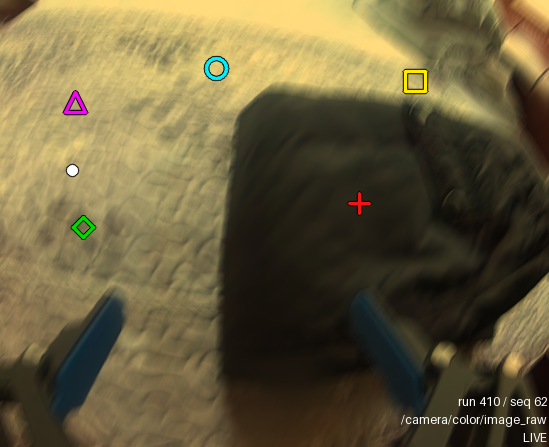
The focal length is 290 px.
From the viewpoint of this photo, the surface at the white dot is 9.0 in away.
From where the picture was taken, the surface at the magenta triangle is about 10.9 in away.
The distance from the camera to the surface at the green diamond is 8.2 in.
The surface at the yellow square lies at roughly 26.3 in from the camera.
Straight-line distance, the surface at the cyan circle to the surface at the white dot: 11.5 in.
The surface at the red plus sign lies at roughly 7.0 in from the camera.
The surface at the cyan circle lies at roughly 16.3 in from the camera.
